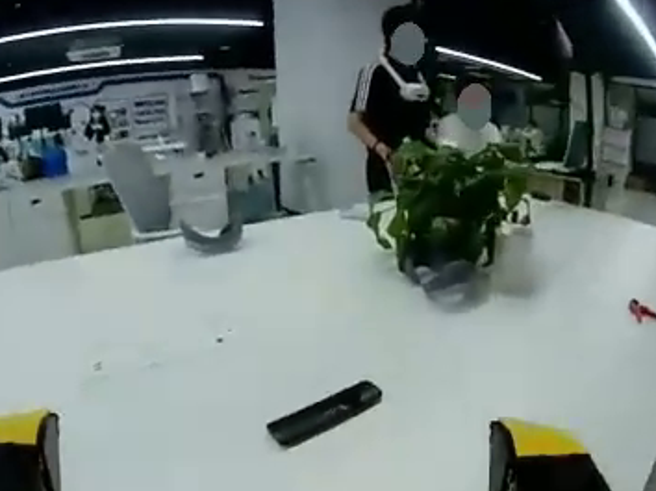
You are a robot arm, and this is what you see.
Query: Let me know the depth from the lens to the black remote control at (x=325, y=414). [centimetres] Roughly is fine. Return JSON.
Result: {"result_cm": 44}
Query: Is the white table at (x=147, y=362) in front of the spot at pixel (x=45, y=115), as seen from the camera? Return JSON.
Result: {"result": true}
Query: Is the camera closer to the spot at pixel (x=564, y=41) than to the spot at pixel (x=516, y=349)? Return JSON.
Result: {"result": false}
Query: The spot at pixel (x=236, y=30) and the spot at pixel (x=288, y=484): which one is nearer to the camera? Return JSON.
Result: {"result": "spot at pixel (x=288, y=484)"}
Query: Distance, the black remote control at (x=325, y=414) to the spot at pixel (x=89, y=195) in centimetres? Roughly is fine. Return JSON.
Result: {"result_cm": 432}
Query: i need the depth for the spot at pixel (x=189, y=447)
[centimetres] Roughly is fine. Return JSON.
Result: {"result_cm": 38}
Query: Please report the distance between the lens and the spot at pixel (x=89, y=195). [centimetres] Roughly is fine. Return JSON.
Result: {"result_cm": 377}
